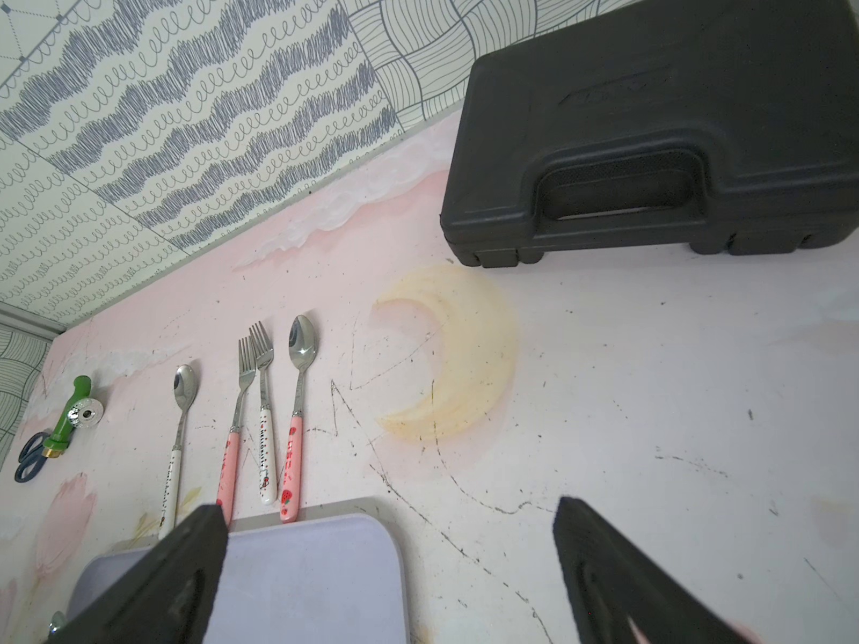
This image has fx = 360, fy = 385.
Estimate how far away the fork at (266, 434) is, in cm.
38.0
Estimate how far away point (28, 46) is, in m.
0.383
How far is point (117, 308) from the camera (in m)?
0.636
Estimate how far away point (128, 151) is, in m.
0.478
